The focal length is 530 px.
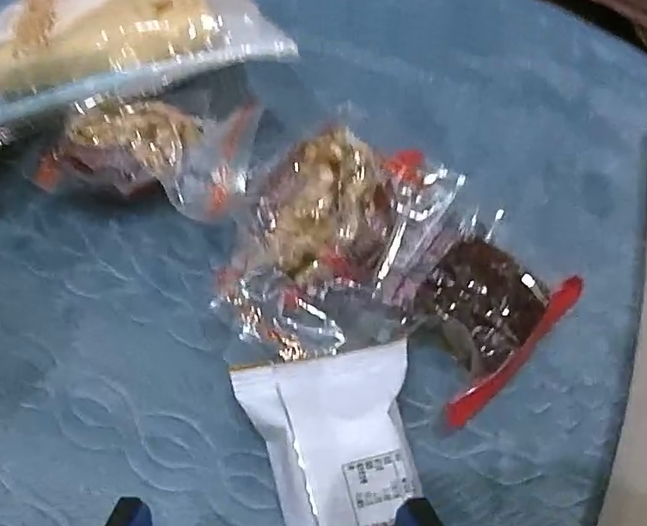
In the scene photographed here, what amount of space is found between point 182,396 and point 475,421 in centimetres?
9.5

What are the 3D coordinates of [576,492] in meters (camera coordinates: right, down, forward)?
(0.089, 0.073, 0.152)

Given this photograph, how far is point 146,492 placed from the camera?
0.460 ft

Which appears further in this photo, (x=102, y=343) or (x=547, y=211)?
(x=547, y=211)

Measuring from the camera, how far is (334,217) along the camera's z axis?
0.542 feet

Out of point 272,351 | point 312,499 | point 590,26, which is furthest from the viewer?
point 590,26

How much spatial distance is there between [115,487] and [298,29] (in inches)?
8.66

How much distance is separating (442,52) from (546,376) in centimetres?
16.5

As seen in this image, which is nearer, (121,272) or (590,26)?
(121,272)

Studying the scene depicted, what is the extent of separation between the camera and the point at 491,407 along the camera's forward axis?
0.537 ft

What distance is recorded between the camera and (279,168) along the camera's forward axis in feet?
0.575

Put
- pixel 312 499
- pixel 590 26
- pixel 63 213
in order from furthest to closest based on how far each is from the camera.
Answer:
pixel 590 26 > pixel 63 213 > pixel 312 499

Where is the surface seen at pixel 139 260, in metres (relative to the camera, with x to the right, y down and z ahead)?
(-0.064, -0.002, 0.177)

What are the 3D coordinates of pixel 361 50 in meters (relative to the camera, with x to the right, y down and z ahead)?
(0.020, -0.105, 0.242)

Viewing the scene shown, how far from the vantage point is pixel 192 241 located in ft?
0.600

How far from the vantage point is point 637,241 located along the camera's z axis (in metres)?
0.205

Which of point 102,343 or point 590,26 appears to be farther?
point 590,26

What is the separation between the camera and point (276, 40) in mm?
183

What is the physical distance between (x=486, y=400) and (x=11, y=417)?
15.8cm

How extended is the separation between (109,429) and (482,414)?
12.1 centimetres

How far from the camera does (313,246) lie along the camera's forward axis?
16.2cm

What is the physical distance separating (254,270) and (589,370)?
12.5 centimetres

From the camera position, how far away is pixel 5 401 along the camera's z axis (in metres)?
0.148
